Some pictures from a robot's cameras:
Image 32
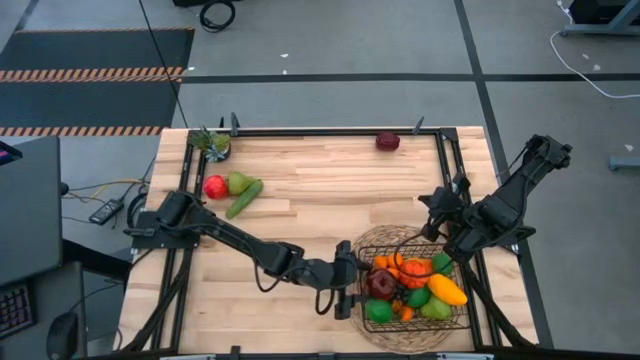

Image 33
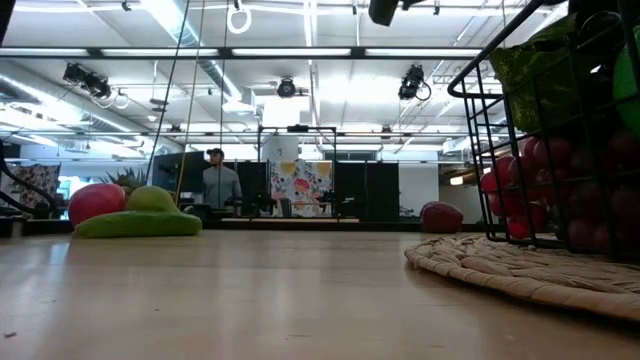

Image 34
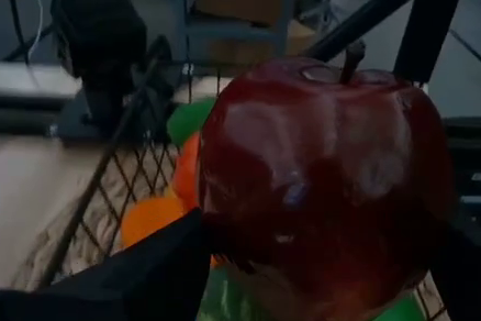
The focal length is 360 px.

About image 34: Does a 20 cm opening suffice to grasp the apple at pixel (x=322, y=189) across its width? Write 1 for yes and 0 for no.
1
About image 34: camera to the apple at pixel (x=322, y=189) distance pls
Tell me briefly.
Roughly 7.7 cm from the viewpoint.
